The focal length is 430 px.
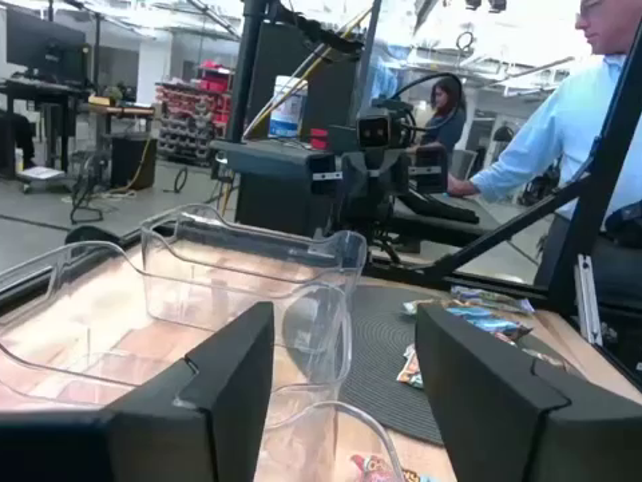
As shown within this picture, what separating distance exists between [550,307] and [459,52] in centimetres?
303.3

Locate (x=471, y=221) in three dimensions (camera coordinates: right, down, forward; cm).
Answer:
(31.4, -4.0, 91.8)

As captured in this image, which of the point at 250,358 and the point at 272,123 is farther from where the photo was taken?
the point at 272,123

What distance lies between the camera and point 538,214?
0.66 meters

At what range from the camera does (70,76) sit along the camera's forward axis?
3.17m

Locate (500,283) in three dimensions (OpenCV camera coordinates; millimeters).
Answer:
(287, 68, 701)

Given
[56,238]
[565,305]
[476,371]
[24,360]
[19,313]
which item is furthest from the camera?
[56,238]

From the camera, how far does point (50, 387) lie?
0.30 meters

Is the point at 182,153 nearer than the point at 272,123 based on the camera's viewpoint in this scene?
No

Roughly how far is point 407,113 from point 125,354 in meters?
0.42

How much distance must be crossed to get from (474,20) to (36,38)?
10.234 ft

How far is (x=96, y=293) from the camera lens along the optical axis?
0.42 m

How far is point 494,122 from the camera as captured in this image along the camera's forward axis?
10.984ft

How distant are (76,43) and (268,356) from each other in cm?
388.5

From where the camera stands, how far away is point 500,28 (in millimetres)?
3193

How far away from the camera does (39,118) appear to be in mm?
3297

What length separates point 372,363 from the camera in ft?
1.40
